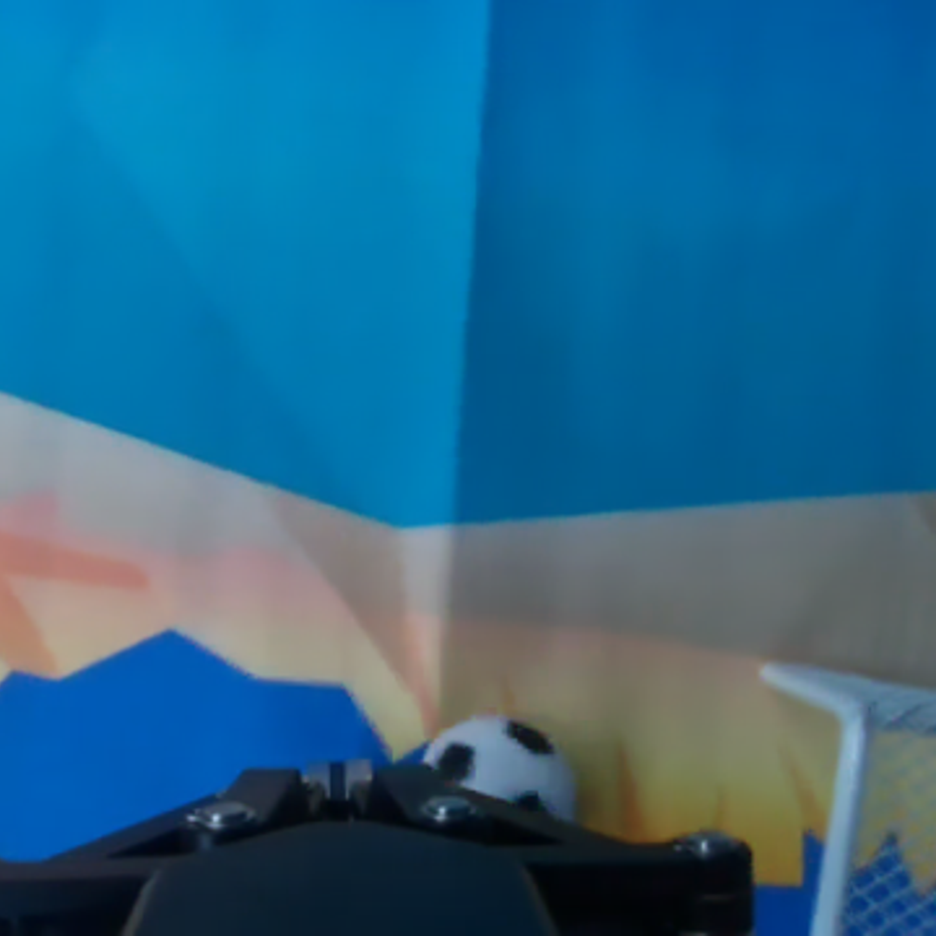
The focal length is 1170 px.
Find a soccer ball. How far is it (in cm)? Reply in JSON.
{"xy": [492, 755], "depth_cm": 25.5}
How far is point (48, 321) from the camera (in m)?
0.285
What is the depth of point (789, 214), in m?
0.284
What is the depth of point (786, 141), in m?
0.285
